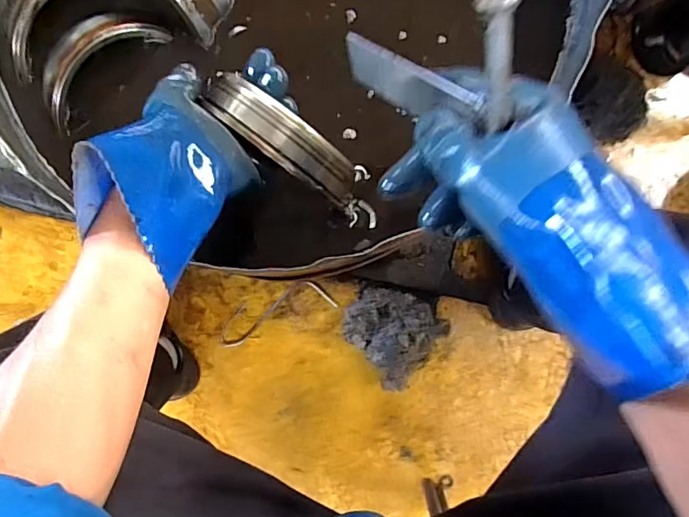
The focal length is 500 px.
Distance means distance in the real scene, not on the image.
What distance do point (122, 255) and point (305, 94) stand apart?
0.867 ft

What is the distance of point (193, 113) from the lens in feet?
1.222

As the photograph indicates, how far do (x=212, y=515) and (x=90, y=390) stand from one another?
0.181 m

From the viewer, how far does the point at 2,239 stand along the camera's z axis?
30.86 inches

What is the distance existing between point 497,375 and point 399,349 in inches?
7.77

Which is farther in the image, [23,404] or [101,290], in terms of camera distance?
[101,290]

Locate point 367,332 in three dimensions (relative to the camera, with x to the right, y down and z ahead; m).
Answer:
(0.031, 0.121, 0.807)

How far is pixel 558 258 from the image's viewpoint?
25.2cm

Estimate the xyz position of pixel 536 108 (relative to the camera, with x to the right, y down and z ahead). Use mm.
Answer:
(95, -76, 277)

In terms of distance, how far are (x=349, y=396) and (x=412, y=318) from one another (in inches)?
6.75

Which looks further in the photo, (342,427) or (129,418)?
(342,427)

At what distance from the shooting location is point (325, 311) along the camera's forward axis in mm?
833

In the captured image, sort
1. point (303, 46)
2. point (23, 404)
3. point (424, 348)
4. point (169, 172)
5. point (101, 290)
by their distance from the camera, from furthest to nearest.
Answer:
point (424, 348)
point (303, 46)
point (169, 172)
point (101, 290)
point (23, 404)

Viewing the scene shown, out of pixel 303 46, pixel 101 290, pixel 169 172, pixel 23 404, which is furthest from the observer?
pixel 303 46

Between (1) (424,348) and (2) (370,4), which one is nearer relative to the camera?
(2) (370,4)

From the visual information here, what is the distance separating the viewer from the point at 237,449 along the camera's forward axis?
0.805 meters

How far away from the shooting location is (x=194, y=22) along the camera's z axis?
46.3 cm

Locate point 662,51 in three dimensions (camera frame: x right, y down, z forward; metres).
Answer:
(0.483, -0.318, 0.874)

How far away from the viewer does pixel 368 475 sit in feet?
2.716

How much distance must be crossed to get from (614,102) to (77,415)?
2.901 ft

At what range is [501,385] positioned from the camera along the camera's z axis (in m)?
0.862

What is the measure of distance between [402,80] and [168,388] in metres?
0.495

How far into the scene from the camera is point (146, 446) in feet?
1.233
